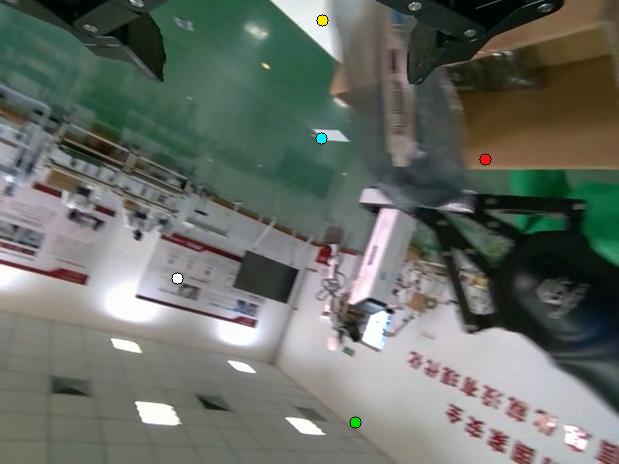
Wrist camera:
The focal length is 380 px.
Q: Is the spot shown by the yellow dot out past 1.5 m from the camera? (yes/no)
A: no
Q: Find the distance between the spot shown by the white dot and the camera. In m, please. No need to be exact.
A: 6.5 m
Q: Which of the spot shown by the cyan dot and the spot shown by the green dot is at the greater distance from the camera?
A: the spot shown by the green dot
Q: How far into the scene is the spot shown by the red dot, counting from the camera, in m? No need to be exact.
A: 0.6 m
